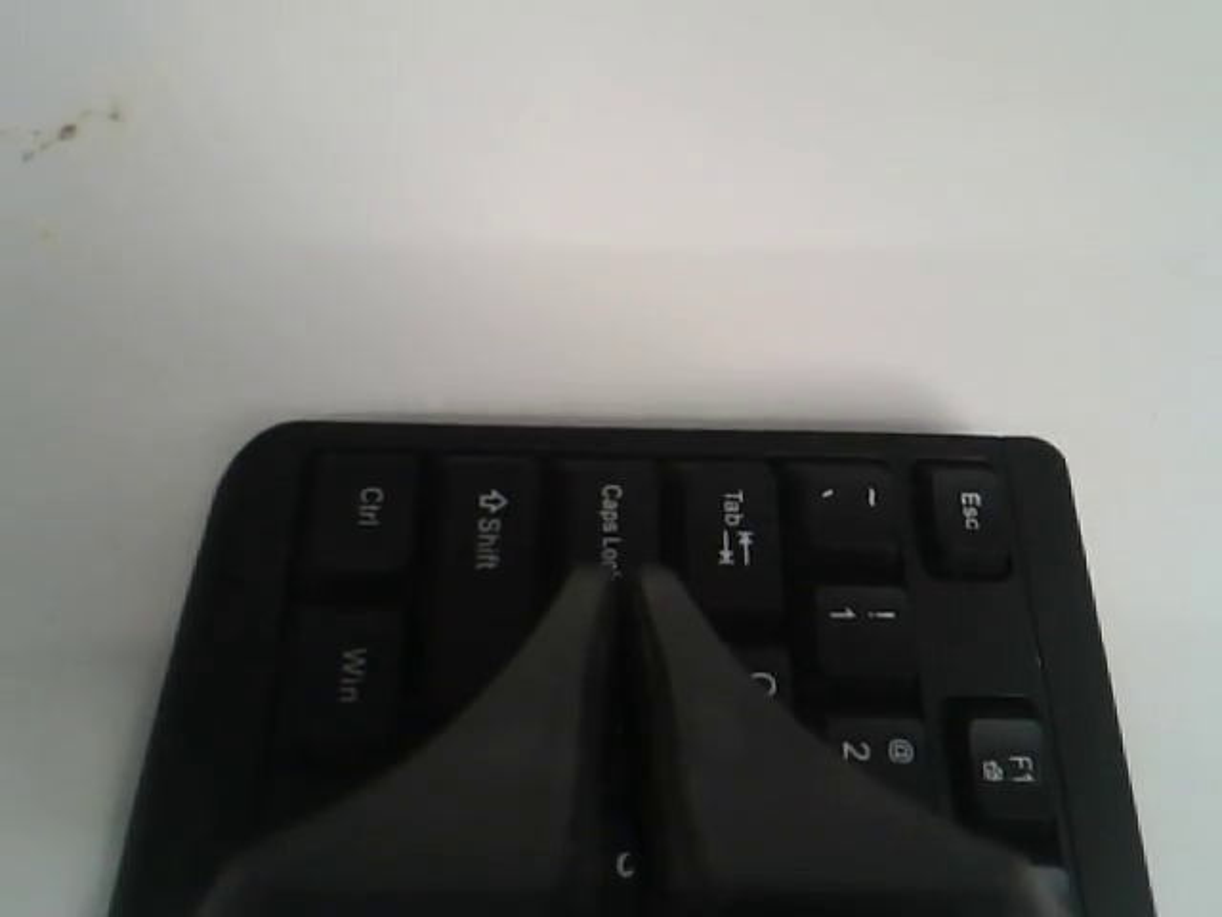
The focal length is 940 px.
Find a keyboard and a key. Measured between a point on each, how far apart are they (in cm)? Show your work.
Keyboard: pixel (892, 581), depth: about 14.7 cm
Key: pixel (732, 530), depth: about 14.8 cm
Gap in the image plane: about 2.6 cm
Depth gap = 14.8 - 14.7 = 0.1 cm
Distance = sqrt(gap in the image plane^2 + depth gap^2) = sqrt(2.6^2 + 0.1^2) = 2.6 cm
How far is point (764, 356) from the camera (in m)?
0.184
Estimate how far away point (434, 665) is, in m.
0.137
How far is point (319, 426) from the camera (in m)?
0.156
